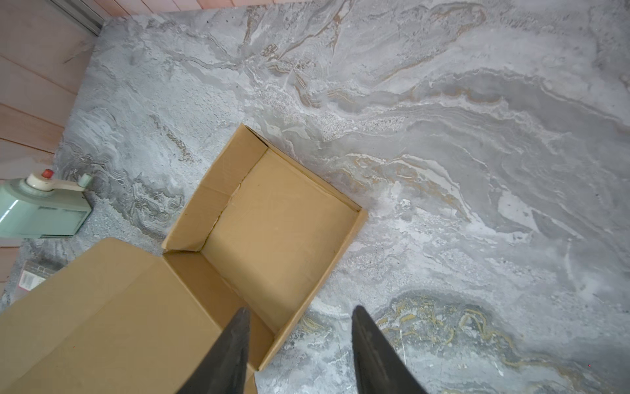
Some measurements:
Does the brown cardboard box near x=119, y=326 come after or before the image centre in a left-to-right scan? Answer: before
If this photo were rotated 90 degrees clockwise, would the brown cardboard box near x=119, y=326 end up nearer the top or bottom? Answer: top
